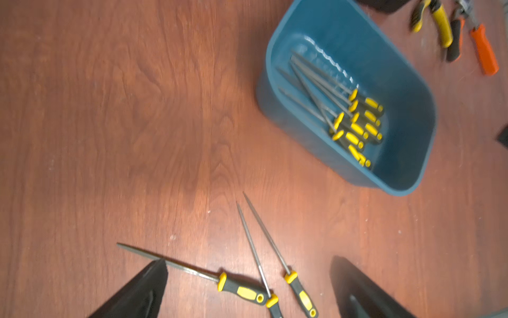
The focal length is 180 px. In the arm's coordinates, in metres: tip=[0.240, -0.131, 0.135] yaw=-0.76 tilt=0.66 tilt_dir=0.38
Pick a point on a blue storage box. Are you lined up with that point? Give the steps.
Blue storage box: pixel (327, 29)
Where the gripper would land, going straight down: (218, 219)
Error right in the image ≈ 0.141 m
Error up in the image ≈ 0.239 m
Image right, in the arm's axes = (cos(yaw), sin(yaw)) = (cos(-0.76), sin(-0.76)) = (0.725, -0.689)
Image up, in the arm's axes = (-sin(yaw), cos(yaw)) = (0.689, 0.725)
Move = error right × image right + error up × image up = 0.141 × (0.725, -0.689) + 0.239 × (0.689, 0.725) = (0.267, 0.076) m
New position = tip + move = (0.240, -0.131) + (0.267, 0.076) = (0.507, -0.055) m
Length of the move = √(0.267² + 0.076²) = 0.278 m
Lined up (within 0.02 m)? 0.278 ≥ 0.02, so no
